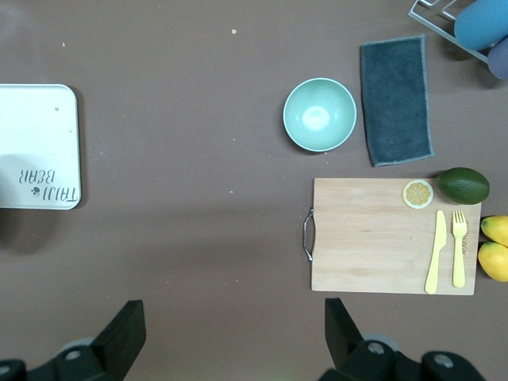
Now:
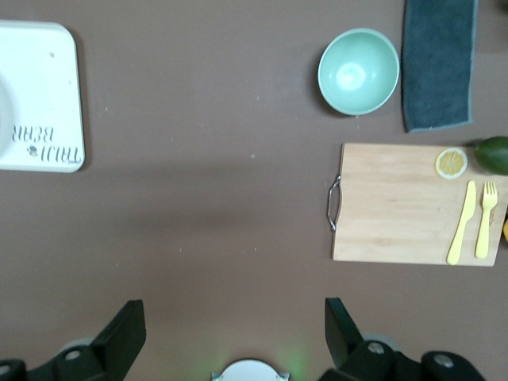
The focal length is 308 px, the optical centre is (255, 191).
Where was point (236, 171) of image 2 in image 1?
[216, 206]
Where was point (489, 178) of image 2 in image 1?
[456, 207]
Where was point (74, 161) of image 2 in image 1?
[71, 199]
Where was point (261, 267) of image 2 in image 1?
[243, 298]
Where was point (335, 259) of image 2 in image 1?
[313, 289]
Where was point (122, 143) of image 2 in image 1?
[114, 183]
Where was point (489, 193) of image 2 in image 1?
[458, 222]
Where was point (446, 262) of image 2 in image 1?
[424, 291]
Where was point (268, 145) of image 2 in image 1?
[245, 182]
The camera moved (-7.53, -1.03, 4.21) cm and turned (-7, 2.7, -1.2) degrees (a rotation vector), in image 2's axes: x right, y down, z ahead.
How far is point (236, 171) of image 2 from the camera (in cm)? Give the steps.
In image 1: (216, 206)
Lens distortion: small
With the camera's turn undone = (216, 206) rotated by (7, -2.7, 1.2) degrees = (201, 167)
Parallax in x = 201 - 236 = -35 px
Pixels from centre = 201 - 255 = -54 px
Depth = (focal length * move right - pixels from centre * move ahead) / parallax = (308 * (-7.53) - (-54) * 4.21) / (-35) = (-2319.24 - (-227.34)) / (-35) = -2091.9 / (-35) = 59.8 cm
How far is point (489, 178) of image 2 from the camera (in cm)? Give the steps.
In image 1: (456, 207)
Lens distortion: small
With the camera's turn undone = (456, 207) rotated by (7, -2.7, 1.2) degrees = (436, 173)
Parallax in x = 436 - 489 = -53 px
Pixels from centre = 436 - 255 = 181 px
Depth = (focal length * move right - pixels from centre * move ahead) / parallax = (308 * (-7.53) - 181 * 4.21) / (-53) = (-2319.24 - 762.01) / (-53) = -3081.25 / (-53) = 58.1 cm
